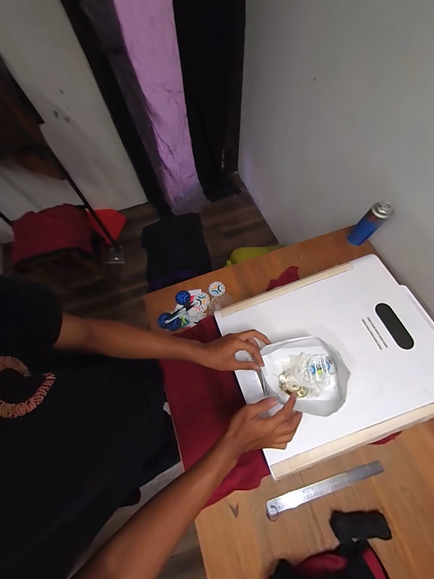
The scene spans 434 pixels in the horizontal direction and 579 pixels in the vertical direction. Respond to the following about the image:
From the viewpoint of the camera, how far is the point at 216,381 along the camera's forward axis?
2.339ft

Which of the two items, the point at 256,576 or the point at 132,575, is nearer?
the point at 132,575

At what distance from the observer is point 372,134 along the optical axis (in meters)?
1.37

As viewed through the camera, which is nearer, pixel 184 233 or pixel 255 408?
pixel 255 408

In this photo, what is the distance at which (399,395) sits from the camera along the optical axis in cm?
49.4

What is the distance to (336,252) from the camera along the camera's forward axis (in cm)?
83.9

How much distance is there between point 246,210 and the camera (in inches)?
79.06

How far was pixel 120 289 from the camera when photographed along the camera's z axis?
65.78 inches

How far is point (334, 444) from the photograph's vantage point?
470 millimetres

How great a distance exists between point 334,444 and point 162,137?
1972mm

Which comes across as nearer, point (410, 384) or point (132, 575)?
point (132, 575)

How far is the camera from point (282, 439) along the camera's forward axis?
1.453ft

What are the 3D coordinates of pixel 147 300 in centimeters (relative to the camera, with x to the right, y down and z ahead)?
(-25.9, 4.2, 79.9)

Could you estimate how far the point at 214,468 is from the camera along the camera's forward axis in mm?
393

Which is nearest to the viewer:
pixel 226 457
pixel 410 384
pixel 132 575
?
pixel 132 575

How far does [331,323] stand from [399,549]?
1.845 feet

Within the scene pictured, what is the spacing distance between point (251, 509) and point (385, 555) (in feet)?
1.04

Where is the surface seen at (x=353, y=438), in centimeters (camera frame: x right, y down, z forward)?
(29.9, 32.6, 47.1)

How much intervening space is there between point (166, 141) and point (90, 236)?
91.0 centimetres

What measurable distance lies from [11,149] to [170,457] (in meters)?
1.60

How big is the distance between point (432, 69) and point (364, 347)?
1.58 meters

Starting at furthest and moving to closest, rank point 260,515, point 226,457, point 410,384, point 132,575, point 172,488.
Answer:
point 260,515
point 410,384
point 226,457
point 172,488
point 132,575

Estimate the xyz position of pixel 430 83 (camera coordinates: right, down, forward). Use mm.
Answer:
(1141, -1100, 1146)
